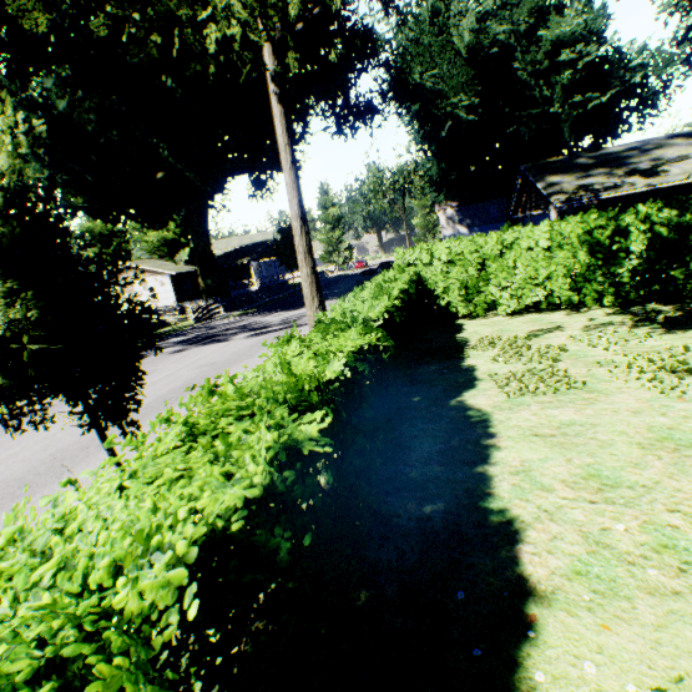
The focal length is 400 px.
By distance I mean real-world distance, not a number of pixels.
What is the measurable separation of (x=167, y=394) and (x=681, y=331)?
45.7 ft

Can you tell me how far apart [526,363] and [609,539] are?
5.59m

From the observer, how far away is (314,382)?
3791 mm

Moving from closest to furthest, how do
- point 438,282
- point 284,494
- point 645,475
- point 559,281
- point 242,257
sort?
point 284,494 → point 645,475 → point 559,281 → point 438,282 → point 242,257

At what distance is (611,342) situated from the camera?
9.34 m

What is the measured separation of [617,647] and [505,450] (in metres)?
2.94

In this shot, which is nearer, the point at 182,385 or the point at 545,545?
the point at 545,545

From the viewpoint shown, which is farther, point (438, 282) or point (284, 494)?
point (438, 282)

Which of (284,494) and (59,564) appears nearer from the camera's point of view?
(59,564)

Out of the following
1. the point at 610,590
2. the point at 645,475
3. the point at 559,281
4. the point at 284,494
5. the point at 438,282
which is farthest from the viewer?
the point at 438,282

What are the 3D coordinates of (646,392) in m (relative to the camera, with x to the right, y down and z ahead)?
(5.14, 0.78, 6.62)

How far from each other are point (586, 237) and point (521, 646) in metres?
12.2

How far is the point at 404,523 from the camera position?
474 cm

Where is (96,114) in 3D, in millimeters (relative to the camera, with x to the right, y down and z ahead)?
(-13848, -12955, 22546)

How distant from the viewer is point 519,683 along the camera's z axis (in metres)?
2.86

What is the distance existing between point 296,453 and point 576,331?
1043 cm

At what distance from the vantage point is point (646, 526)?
3.94 metres

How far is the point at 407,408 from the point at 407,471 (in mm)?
2279

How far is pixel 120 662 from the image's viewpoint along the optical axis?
129 cm

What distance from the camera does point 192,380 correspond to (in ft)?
44.6

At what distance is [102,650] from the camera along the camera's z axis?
1.42m

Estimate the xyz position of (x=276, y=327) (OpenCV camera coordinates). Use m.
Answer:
(-3.74, -1.04, 21.76)

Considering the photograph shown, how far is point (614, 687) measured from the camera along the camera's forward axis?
2.71m
